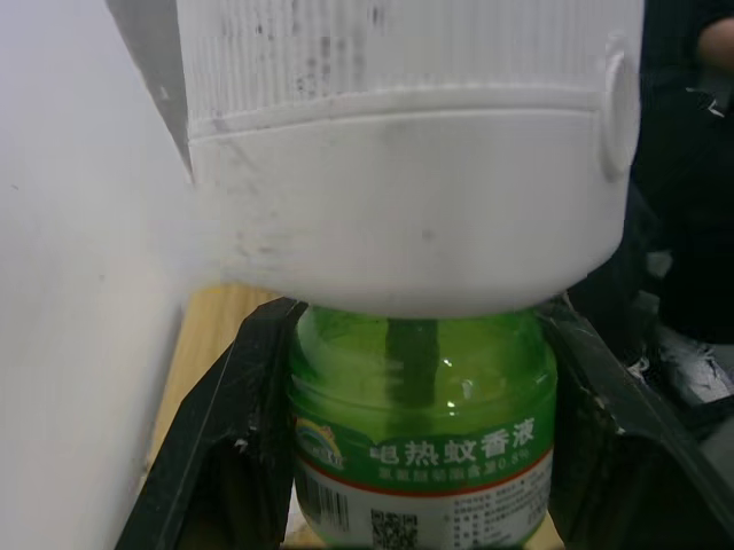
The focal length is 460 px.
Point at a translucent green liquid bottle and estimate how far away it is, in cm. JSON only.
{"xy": [424, 417], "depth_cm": 5.7}
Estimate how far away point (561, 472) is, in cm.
6.7
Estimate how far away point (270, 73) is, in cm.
5.2
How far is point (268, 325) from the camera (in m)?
0.073
